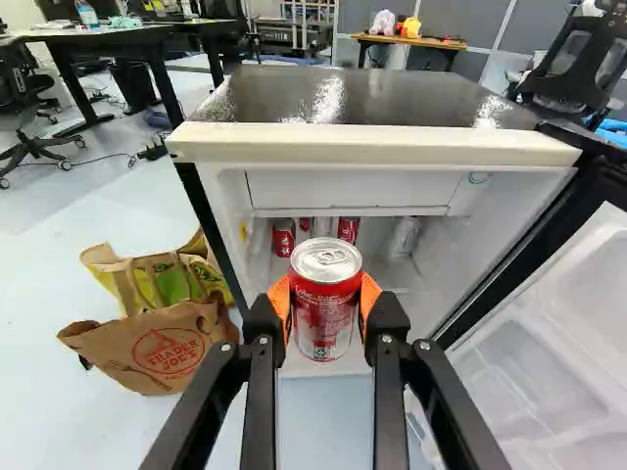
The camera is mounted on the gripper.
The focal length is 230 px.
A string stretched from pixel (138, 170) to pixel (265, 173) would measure 195.9 cm.
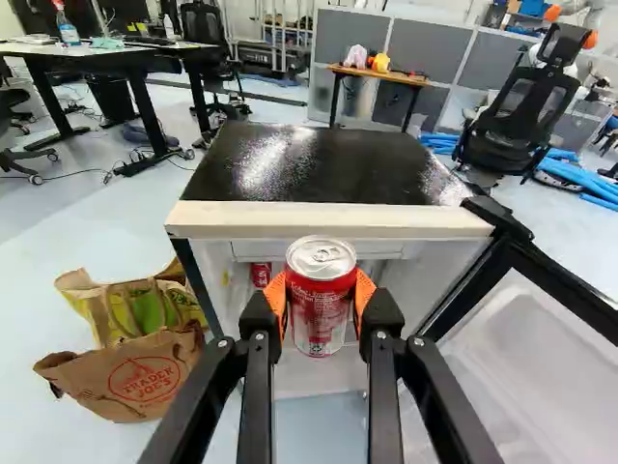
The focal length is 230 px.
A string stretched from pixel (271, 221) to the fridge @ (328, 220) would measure 7.2 cm.
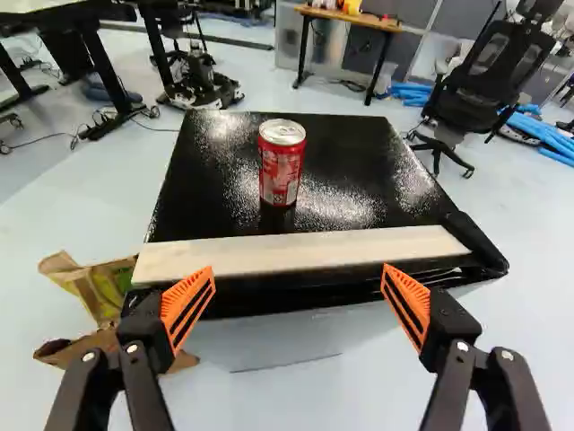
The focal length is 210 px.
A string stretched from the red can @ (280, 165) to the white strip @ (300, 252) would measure 11.1 cm.
